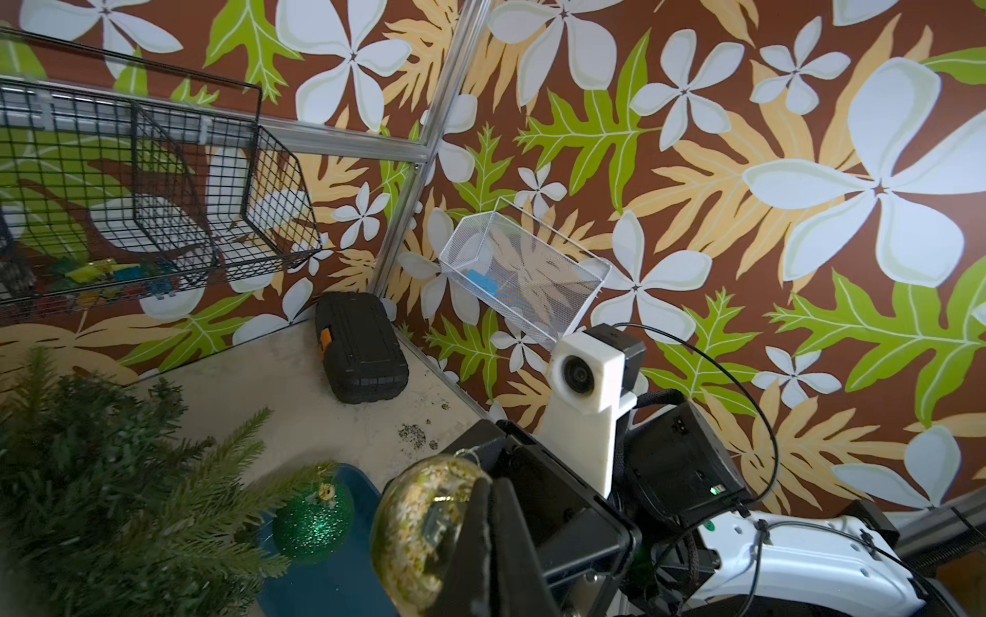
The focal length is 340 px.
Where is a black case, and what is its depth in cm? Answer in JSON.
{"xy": [364, 363], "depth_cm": 65.5}
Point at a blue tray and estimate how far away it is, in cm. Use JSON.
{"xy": [330, 587], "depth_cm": 44.8}
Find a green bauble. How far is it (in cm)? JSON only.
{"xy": [313, 523], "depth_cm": 25.2}
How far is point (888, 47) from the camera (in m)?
0.41
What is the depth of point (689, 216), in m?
0.55
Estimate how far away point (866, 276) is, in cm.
47.2
